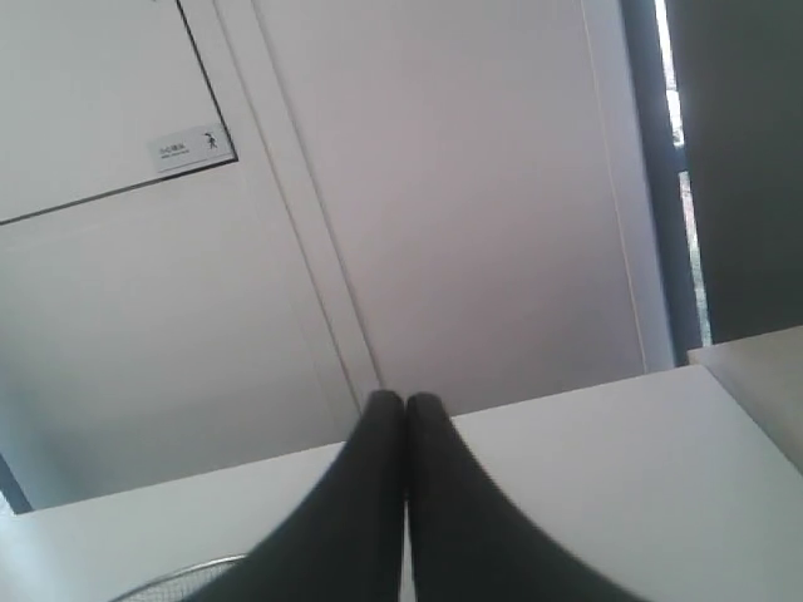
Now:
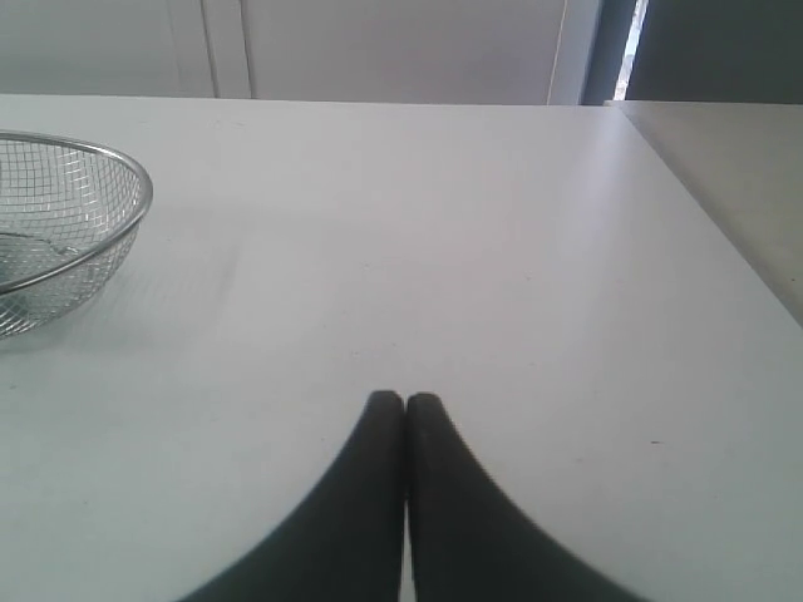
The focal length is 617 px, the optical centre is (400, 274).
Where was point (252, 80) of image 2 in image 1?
[377, 371]
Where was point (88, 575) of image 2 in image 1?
out of view
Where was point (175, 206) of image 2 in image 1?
hidden
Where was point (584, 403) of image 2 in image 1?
out of view
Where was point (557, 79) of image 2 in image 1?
[638, 305]
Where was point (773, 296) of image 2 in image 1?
out of view
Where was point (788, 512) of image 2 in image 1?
out of view
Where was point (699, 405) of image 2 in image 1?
out of view
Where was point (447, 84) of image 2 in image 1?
[540, 333]
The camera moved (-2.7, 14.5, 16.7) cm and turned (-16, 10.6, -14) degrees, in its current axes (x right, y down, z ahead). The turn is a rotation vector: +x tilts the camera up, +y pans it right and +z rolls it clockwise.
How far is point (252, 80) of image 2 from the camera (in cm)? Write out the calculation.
Same point in image 1: (377, 371)
Lens distortion: small
Corrected for the turn = (377, 371) rotated by (16, -10.6, 14) degrees = (259, 176)
Parallax in y = 176 - 80 = 96 px
Pixels from centre = 176 - 274 = -98 px
Depth = (focal length × move down - pixels from centre × move ahead) / parallax = (617 × 14.5 - (-98) × 16.7) / 96 = (8946.5 - (-1636.6)) / 96 = 10583.1 / 96 = 110.2 cm
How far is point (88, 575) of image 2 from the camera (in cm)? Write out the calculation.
Same point in image 1: out of view, so can't triangulate
Depth by eye ≈ 25.3 cm
